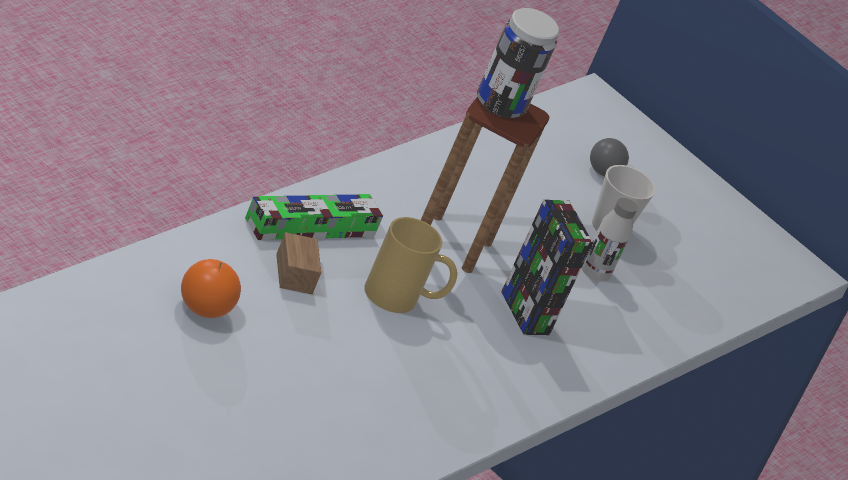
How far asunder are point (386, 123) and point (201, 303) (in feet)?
6.211

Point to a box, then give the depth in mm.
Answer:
(546, 267), 4728 mm

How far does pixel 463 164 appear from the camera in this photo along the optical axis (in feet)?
15.949

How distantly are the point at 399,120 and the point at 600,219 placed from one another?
4.720ft

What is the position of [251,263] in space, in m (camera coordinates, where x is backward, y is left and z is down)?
(-4.697, 0.230, 0.031)

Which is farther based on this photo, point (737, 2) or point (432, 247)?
point (737, 2)

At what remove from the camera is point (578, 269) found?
15.509ft

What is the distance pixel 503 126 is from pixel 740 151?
607 mm

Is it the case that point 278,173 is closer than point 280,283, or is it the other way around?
point 280,283

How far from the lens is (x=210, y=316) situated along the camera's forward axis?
455.1 cm

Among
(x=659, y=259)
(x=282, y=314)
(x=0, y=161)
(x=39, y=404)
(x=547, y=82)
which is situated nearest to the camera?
(x=39, y=404)

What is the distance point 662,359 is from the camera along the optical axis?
484.3cm

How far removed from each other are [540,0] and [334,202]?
2174 mm

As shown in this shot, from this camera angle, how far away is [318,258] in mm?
4687

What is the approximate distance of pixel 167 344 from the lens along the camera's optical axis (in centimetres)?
450.5

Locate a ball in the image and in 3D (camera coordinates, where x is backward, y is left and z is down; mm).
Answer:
(608,155), at (-5108, -267, -123)

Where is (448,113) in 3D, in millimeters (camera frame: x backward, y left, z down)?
(-6484, -45, -233)

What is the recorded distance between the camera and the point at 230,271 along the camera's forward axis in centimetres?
455.1

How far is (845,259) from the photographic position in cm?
513.9
